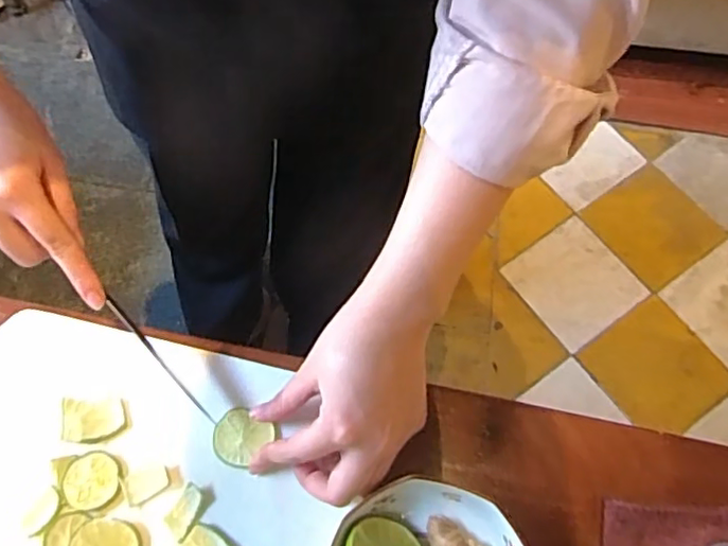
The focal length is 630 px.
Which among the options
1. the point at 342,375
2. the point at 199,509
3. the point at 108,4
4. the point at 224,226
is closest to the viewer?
the point at 342,375

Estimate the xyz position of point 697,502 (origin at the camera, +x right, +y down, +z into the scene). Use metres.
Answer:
(0.205, 0.140, 0.407)

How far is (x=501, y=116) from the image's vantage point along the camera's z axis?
0.991 ft

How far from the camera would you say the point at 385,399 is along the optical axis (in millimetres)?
356

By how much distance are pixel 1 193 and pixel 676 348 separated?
1.20 meters

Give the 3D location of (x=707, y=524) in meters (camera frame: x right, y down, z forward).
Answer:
(0.205, 0.150, 0.396)

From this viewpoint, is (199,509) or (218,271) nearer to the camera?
(199,509)

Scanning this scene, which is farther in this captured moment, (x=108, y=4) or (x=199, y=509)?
(x=108, y=4)

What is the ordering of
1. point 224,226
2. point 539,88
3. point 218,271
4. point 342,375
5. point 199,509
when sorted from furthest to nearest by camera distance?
point 218,271 → point 224,226 → point 199,509 → point 342,375 → point 539,88

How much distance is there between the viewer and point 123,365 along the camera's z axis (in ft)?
1.37

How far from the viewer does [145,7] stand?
46.9 centimetres

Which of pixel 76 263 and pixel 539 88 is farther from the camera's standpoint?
pixel 76 263

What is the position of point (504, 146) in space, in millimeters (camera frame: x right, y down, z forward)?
(68, -62, 308)

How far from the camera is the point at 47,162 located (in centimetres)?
37.0

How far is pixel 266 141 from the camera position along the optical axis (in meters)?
0.67

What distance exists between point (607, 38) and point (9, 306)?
418 mm

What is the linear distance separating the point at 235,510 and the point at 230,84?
36.3cm

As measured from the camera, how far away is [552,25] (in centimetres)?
28.2

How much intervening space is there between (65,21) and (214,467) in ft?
4.71

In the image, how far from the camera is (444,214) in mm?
333

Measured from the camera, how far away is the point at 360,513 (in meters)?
0.37

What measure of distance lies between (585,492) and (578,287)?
878 millimetres

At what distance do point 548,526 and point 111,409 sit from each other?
0.29 meters
